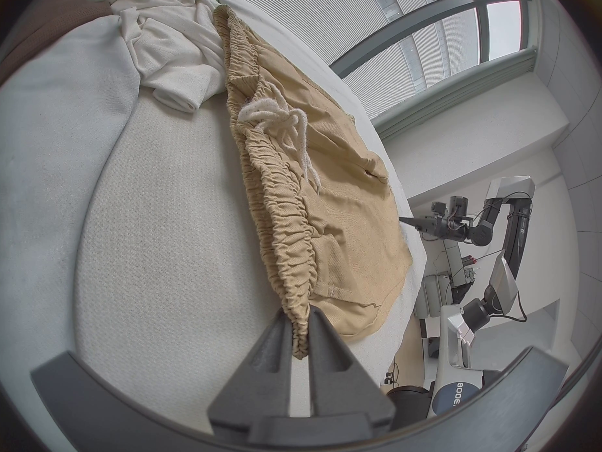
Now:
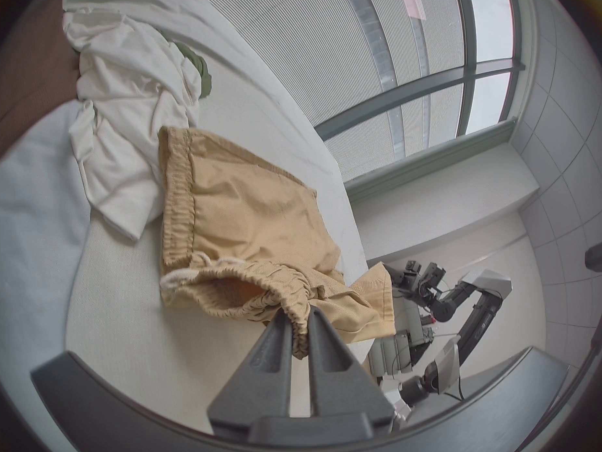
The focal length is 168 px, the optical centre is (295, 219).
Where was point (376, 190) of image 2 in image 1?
[403, 126]
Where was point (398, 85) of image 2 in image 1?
[404, 14]
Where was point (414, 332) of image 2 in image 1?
[456, 273]
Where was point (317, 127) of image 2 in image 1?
[331, 66]
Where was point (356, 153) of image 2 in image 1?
[376, 89]
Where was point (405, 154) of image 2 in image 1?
[426, 85]
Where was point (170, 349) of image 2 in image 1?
[249, 233]
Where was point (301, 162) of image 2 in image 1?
[328, 90]
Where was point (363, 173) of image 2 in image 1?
[386, 110]
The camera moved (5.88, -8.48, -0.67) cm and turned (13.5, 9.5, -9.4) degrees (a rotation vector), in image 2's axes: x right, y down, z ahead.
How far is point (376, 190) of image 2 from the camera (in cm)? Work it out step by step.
Same point in image 1: (403, 126)
Lens distortion: too large to triangulate
Depth ≈ 195.4 cm
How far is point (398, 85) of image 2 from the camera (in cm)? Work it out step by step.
Same point in image 1: (404, 14)
Lens distortion: too large to triangulate
Depth ≈ 103.6 cm
